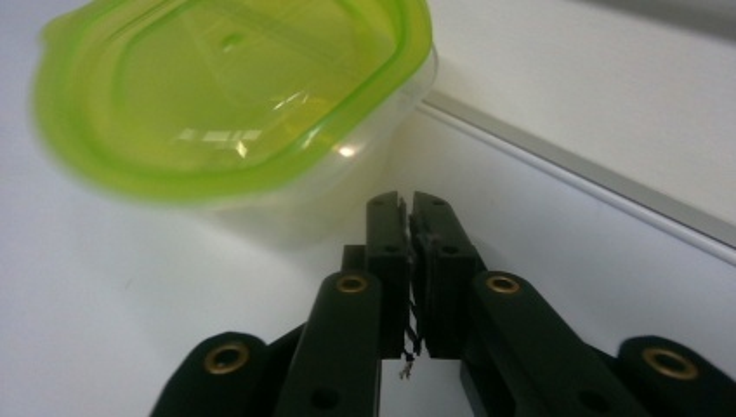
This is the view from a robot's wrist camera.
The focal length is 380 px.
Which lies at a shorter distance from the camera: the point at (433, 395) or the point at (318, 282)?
point at (433, 395)
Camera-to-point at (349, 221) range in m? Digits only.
0.133
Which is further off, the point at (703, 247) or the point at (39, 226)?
point at (39, 226)
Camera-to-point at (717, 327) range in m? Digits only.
0.109
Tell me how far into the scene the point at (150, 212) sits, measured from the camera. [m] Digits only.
0.152
